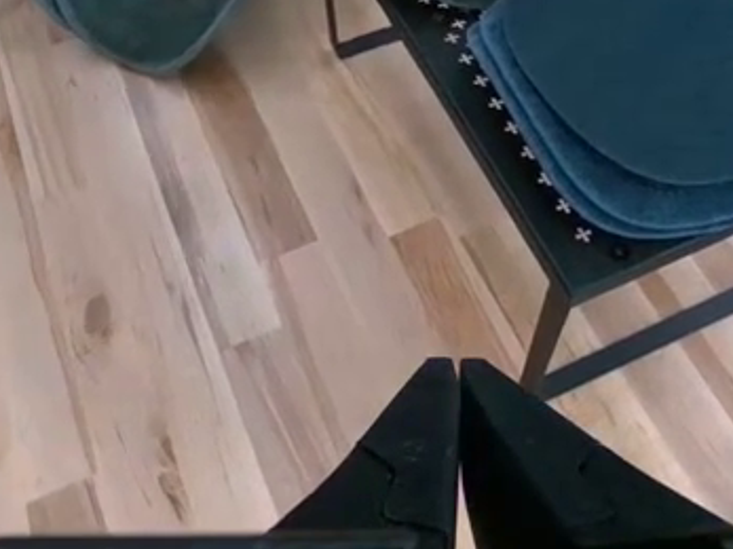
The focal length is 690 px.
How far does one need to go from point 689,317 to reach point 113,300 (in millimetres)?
375

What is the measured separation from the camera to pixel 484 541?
8.7 centimetres

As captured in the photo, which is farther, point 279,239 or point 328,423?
point 279,239

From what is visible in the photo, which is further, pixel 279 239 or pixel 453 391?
pixel 279 239

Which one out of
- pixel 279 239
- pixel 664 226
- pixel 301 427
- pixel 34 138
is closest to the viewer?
pixel 664 226

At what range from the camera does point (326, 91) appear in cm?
53.5

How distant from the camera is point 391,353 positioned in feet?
1.415

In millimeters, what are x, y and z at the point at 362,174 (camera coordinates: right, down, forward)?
(-2, -73, 496)

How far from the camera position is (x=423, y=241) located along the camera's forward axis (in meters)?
0.466

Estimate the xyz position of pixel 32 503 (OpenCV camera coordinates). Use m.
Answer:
(-0.192, 0.132, 0.402)

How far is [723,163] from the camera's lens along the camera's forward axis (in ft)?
0.808

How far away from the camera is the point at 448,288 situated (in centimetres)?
44.9

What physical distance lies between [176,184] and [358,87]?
0.516 feet

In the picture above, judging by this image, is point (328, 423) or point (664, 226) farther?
point (328, 423)

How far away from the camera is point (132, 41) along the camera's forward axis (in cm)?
54.7

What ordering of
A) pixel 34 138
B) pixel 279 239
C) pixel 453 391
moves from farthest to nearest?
pixel 34 138, pixel 279 239, pixel 453 391

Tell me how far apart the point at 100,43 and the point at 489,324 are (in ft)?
1.232

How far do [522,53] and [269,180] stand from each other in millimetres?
257

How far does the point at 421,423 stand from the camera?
80 millimetres

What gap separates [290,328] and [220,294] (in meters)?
0.054

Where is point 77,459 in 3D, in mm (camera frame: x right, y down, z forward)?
(-171, 109, 413)

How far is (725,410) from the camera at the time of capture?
0.397m

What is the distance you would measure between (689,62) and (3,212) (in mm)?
458
